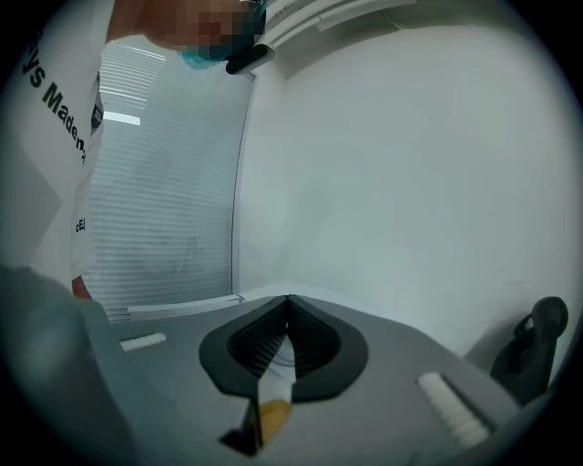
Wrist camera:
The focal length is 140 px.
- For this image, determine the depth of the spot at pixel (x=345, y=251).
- 54.6 cm
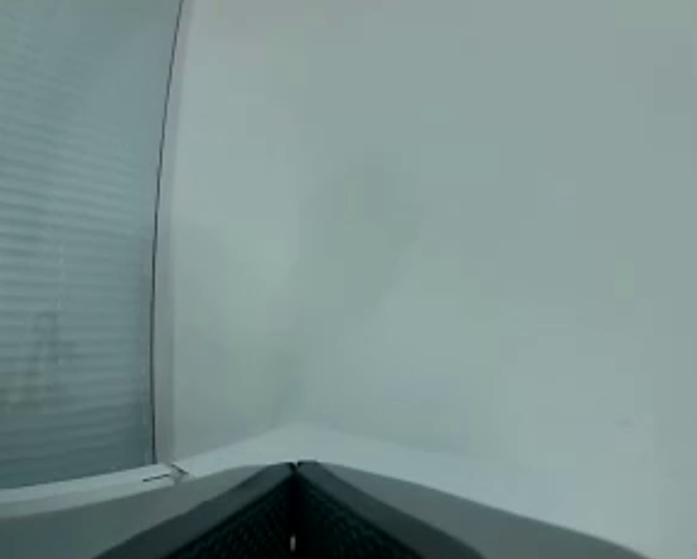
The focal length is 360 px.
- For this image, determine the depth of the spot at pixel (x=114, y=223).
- 55.8 cm
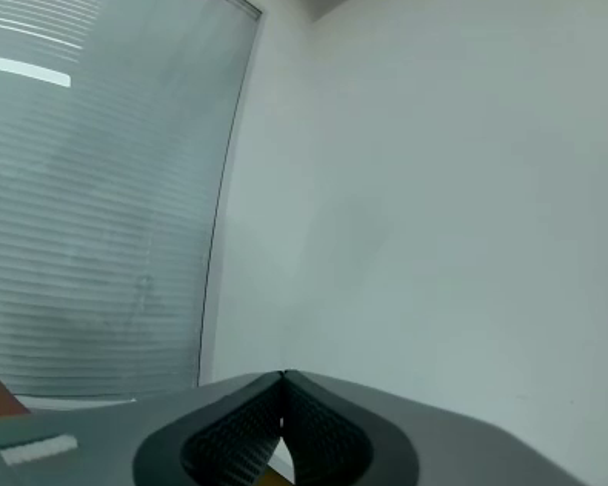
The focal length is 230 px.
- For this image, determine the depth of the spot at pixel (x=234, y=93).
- 69.8 cm
